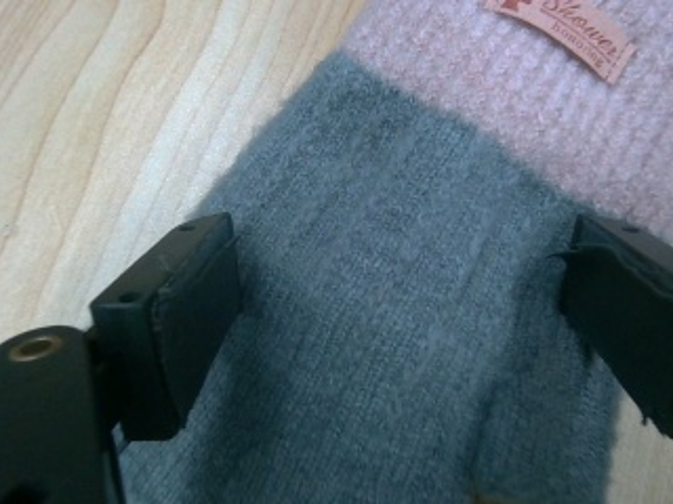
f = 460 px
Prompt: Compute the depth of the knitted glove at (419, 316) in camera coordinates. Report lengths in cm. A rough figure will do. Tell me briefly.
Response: Roughly 9 cm from the viewpoint.

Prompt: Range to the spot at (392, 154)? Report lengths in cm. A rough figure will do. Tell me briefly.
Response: About 10 cm from the camera.

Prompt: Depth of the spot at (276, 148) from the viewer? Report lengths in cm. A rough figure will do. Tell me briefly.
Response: The spot at (276, 148) sits about 11 cm away.

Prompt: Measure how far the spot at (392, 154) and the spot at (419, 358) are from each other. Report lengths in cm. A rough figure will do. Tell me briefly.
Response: About 4 cm.

